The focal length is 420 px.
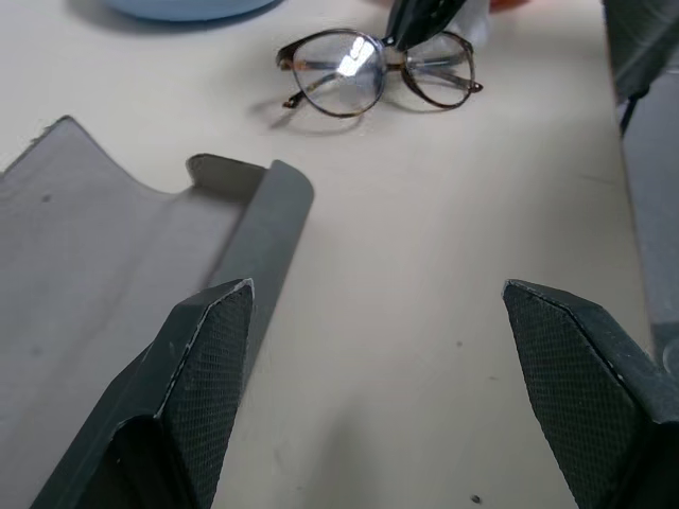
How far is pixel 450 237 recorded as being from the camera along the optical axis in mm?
187

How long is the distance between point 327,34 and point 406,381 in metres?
0.224

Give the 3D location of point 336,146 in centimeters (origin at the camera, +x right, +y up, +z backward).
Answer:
(-0.1, 5.9, -22.7)

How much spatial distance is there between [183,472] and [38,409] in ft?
0.367

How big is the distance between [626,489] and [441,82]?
0.828ft

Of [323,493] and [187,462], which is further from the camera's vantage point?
[323,493]

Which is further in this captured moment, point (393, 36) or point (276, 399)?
point (393, 36)

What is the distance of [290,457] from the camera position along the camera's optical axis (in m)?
0.130

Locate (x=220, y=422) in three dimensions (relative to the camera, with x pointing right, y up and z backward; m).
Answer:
(-0.021, -0.030, -0.075)

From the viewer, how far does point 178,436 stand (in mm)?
60

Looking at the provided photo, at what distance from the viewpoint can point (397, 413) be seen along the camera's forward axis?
0.451 ft

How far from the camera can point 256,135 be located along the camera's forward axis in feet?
0.768

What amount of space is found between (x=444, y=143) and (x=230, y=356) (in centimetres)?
18.5

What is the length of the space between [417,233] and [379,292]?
0.037 meters

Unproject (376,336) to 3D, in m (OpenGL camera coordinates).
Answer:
(0.014, -0.030, -0.156)

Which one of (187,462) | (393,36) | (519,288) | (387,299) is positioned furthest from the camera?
(393,36)

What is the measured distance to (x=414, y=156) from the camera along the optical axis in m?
0.222

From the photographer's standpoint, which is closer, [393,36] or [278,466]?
[278,466]

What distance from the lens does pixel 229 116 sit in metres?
0.244

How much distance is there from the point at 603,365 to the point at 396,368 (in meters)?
0.088

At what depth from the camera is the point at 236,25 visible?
31.9 cm

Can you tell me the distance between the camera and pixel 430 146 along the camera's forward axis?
0.227 metres

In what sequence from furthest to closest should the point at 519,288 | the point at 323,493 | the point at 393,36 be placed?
the point at 393,36 > the point at 323,493 > the point at 519,288
